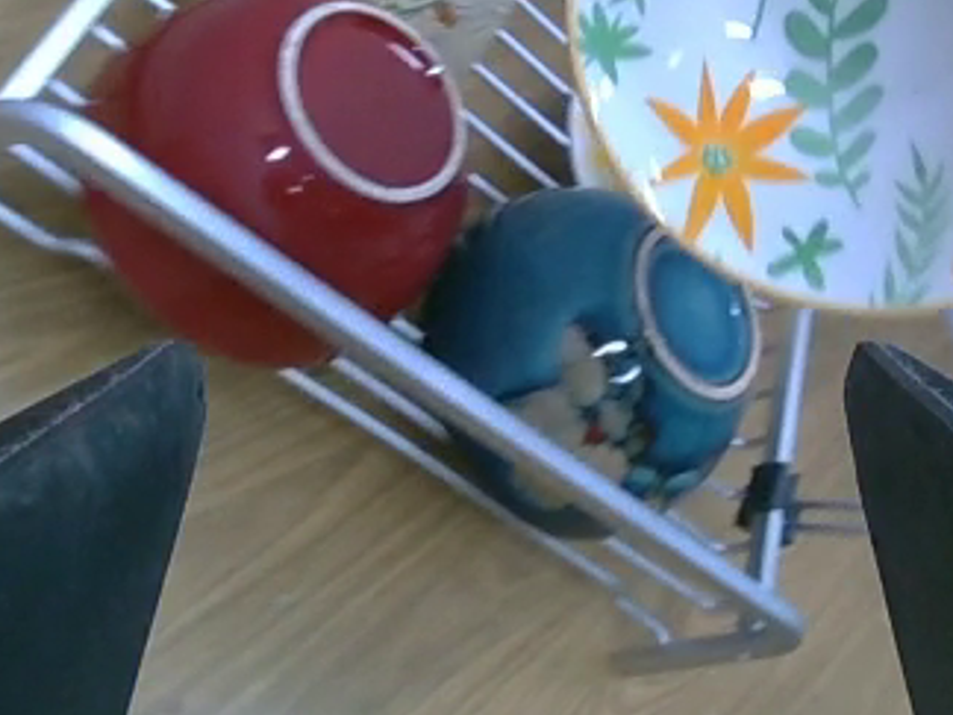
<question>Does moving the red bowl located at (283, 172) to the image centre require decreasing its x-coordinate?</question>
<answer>no</answer>
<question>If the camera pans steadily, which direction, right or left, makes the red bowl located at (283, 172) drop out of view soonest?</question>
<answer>right</answer>
